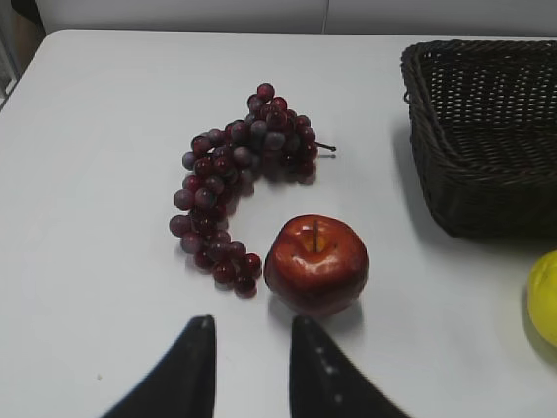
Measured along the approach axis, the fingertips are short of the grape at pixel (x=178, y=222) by twenty-seven centimetres.
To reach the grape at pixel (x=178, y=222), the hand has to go left.
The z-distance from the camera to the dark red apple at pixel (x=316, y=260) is thirty-three centimetres.
